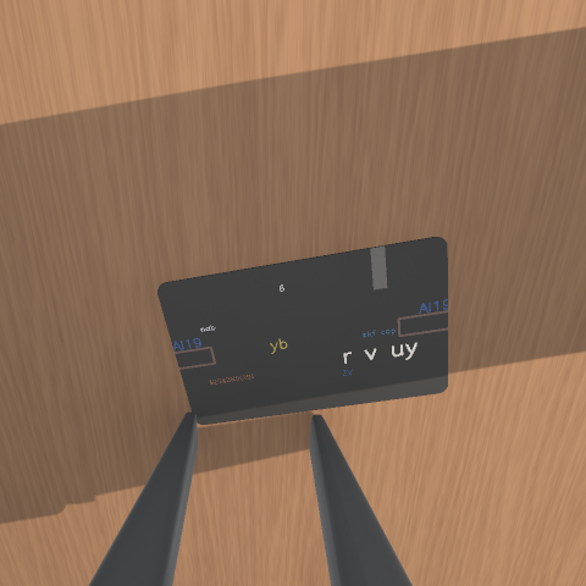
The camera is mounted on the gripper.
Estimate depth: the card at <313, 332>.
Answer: It's 12.9 centimetres away.
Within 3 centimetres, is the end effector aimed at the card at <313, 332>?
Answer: nope
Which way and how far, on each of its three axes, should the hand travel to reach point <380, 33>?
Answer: It's 3.0 centimetres to the right, 11.9 centimetres up and 0.5 centimetres forward.
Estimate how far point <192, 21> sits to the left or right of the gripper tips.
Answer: 1.6 centimetres to the left, roughly.
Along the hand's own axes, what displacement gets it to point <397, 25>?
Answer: 3.3 centimetres to the right, 12.1 centimetres up and 0.5 centimetres forward in the hand's frame.
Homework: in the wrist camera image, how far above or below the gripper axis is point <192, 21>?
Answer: Around 12.2 centimetres up, I think.
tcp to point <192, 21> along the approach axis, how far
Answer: About 0.5 centimetres, forward only.
